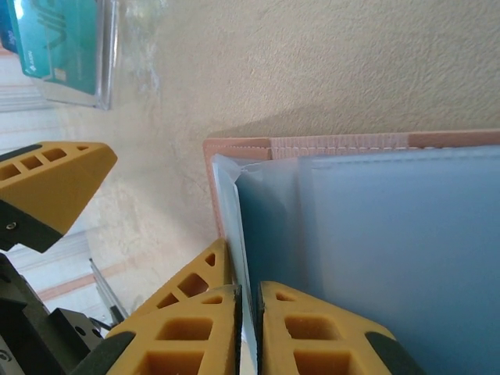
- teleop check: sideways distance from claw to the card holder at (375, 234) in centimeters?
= right by 3.3
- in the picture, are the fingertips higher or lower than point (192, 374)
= higher
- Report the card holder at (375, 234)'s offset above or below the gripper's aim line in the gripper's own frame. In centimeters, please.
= up by 2.4
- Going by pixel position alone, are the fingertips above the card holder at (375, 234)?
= no
